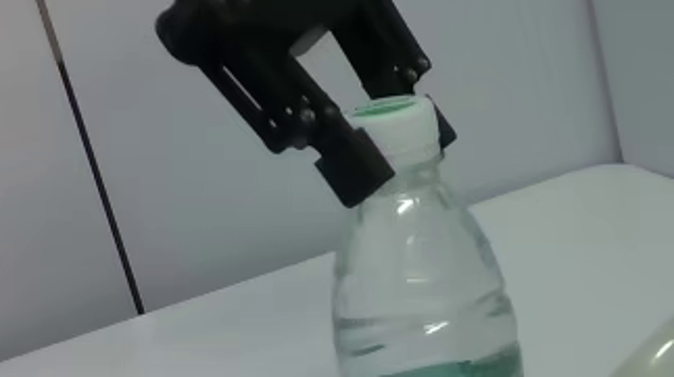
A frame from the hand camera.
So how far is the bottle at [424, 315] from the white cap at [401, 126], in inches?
2.4 in
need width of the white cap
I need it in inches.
0.9 in
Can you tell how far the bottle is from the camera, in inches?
15.9 in
